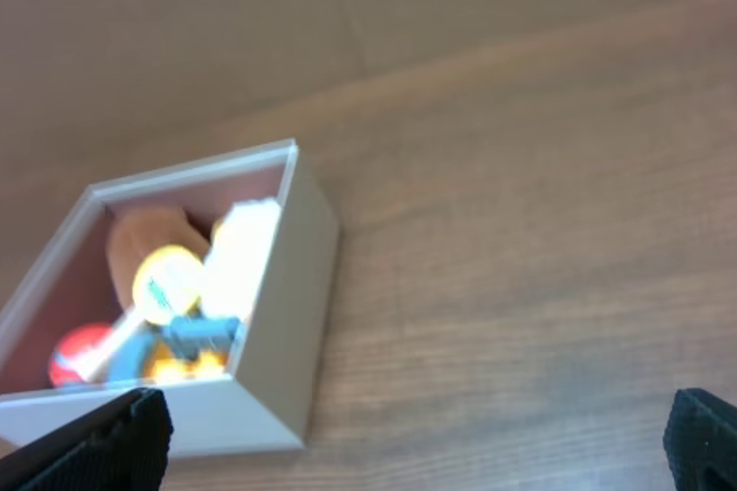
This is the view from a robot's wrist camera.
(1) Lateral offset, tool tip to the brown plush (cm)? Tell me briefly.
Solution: Best guess: 19.6 cm left.
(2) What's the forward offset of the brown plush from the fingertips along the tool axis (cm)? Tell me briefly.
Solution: The brown plush: 28.2 cm.
